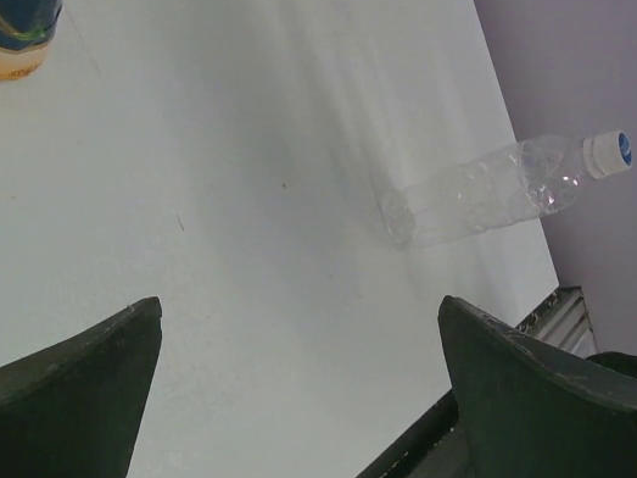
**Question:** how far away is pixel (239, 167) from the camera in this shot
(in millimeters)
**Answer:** around 371 mm

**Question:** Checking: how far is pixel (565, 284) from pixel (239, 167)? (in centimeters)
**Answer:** around 69.8 cm

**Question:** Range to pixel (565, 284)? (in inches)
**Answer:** around 33.2 in

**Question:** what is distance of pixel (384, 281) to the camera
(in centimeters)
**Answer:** around 46.7 cm

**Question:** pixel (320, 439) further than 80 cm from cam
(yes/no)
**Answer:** no

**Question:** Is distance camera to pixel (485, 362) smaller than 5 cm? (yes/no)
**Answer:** no

